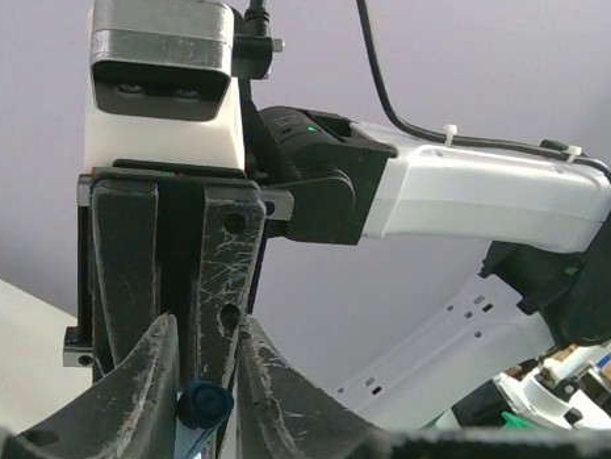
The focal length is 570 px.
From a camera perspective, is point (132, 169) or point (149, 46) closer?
point (149, 46)

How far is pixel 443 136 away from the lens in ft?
1.211

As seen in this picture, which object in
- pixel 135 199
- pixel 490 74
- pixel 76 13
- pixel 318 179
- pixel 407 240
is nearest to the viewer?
pixel 135 199

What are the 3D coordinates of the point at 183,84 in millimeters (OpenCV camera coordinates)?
(-38, -45, 174)

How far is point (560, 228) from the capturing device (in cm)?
39.9

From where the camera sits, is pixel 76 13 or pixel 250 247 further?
pixel 76 13

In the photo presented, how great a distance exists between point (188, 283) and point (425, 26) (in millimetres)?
566

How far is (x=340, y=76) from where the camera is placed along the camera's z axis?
68.3 centimetres

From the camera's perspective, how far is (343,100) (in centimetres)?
69.1

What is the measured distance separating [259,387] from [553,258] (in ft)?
1.247

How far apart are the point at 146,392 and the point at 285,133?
238mm

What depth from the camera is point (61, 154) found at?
66.2 centimetres

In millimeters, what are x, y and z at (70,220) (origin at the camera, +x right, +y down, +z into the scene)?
(-301, -13, 688)

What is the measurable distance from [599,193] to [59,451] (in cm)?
39.7

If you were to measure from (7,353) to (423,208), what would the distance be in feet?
1.471

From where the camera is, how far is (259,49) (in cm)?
18.5

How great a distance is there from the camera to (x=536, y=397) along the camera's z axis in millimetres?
1303

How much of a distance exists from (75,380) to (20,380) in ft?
0.207

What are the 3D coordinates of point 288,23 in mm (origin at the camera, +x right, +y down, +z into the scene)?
(-22, -233, 657)

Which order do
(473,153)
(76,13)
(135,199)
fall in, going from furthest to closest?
(76,13) > (473,153) > (135,199)

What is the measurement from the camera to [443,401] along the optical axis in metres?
0.444

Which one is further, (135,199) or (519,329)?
(519,329)

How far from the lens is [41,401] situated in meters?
0.514
